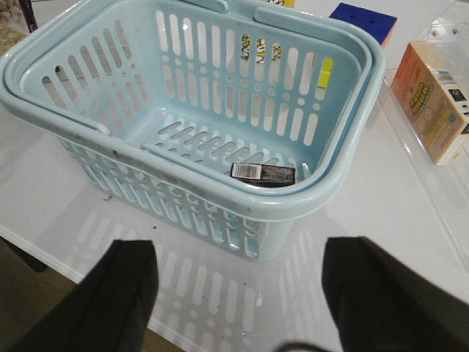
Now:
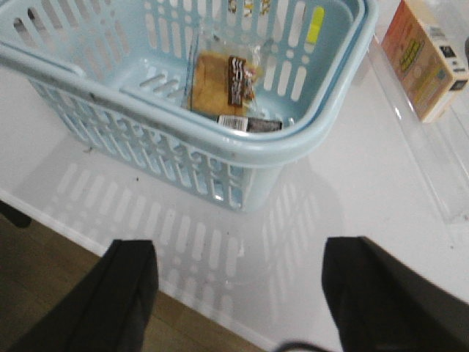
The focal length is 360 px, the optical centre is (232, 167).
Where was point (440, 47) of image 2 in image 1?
[449, 90]
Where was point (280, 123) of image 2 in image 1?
[293, 169]
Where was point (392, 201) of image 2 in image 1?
[412, 246]
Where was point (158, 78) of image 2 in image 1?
[175, 126]
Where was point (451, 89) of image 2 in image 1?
[462, 132]
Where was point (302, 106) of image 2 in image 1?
[314, 151]
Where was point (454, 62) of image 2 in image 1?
[464, 105]
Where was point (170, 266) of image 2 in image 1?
[186, 319]
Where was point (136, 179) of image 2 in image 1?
[154, 227]
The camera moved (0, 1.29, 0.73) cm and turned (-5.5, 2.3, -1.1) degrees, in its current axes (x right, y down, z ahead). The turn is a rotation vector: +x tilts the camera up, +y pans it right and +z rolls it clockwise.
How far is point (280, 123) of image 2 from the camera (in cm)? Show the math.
Same point in image 1: (293, 169)
Lens distortion: small
Corrected for the turn = (293, 169) rotated by (5.5, -2.3, 1.1) degrees = (279, 135)
Parallax in y = 135 − 123 = 12 px
Pixels from centre = 135 − 167 = -32 px
Depth = (focal length × move down − pixels from centre × move ahead) / parallax = (360 × 1.29 − (-32) × 0.73) / 12 = (464.4 − (-23.36)) / 12 = 487.76 / 12 = 40.6 cm
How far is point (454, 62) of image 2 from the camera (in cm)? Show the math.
Same point in image 1: (464, 105)
Lens distortion: small
Corrected for the turn = (464, 105) rotated by (5.5, -2.3, 1.1) degrees = (450, 75)
Parallax in y = 75 − 62 = 13 px
Pixels from centre = 75 − 167 = -92 px
Depth = (focal length × move down − pixels from centre × move ahead) / parallax = (360 × 1.29 − (-92) × 0.73) / 13 = (464.4 − (-67.16)) / 13 = 531.56 / 13 = 40.9 cm
